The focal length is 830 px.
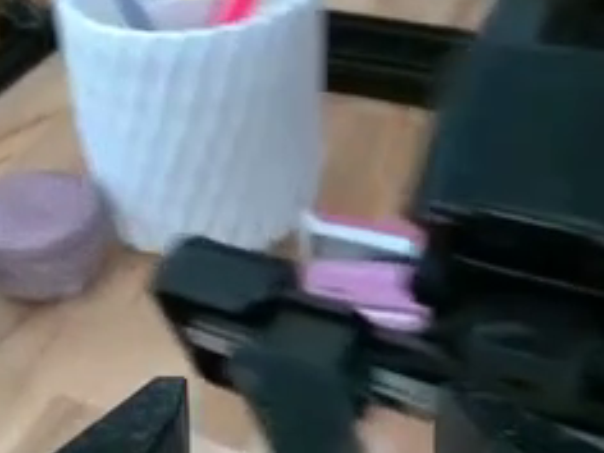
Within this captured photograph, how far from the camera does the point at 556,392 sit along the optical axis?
173 millimetres

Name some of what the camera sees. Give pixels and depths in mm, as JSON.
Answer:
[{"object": "white ribbed cup", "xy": [193, 88], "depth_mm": 342}]

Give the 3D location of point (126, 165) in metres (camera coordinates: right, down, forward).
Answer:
(-0.080, -0.028, 0.372)

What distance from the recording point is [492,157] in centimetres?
14.9

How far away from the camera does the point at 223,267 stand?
20.0 centimetres

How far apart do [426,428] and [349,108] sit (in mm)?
253

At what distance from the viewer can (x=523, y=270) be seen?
0.16 metres

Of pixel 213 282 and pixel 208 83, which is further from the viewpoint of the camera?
pixel 208 83

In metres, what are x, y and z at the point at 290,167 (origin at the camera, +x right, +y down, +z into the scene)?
(-0.007, -0.027, 0.391)

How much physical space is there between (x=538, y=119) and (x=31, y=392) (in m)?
0.26

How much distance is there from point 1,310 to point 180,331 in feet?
0.65

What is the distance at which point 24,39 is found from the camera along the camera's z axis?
578 millimetres

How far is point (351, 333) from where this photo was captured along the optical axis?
19.2 centimetres

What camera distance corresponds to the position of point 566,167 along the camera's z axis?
14.5 centimetres

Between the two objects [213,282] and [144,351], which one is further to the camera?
[144,351]

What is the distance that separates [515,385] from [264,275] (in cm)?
6.1

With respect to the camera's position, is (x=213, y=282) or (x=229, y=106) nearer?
(x=213, y=282)

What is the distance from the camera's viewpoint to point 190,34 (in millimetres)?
330
